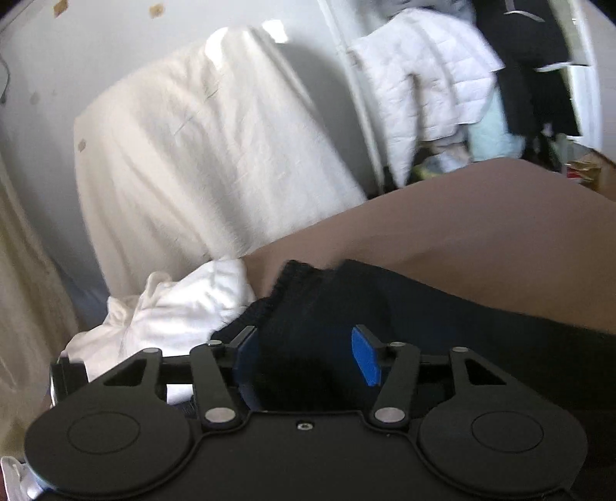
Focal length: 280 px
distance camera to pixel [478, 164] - 62.3 cm.
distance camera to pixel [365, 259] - 45.8 cm.
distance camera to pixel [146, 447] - 4.3 cm.
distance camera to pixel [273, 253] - 56.0 cm.
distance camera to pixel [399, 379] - 7.4 cm.
